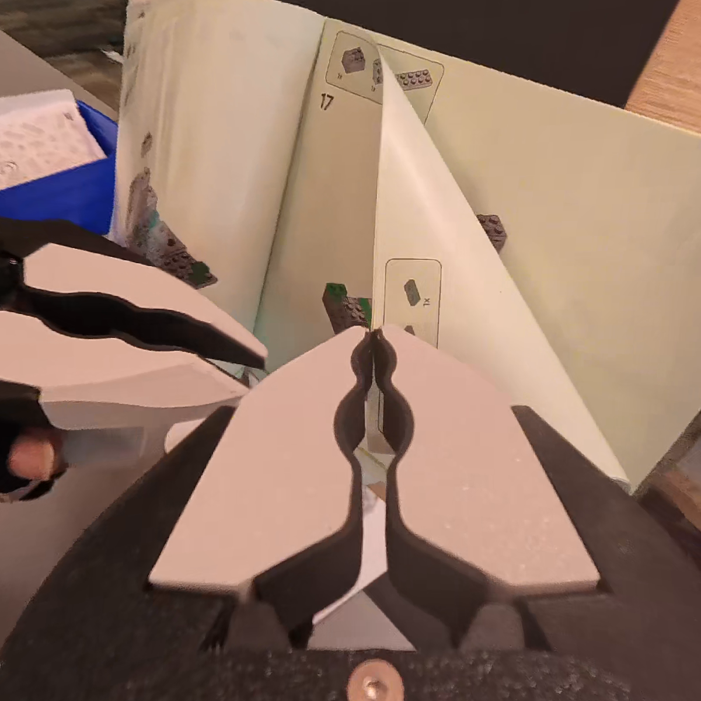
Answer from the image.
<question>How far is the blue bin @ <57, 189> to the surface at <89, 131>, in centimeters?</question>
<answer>roughly 21.9 cm</answer>
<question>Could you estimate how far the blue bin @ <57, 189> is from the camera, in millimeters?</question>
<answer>roughly 608 mm</answer>
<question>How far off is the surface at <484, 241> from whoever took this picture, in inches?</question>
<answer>roughly 5.9 in</answer>
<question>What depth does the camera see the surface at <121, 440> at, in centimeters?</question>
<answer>roughly 16.2 cm</answer>
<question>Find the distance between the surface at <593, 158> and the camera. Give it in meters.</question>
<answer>roughly 0.149 m</answer>
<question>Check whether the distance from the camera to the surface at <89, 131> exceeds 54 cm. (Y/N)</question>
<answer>Y</answer>
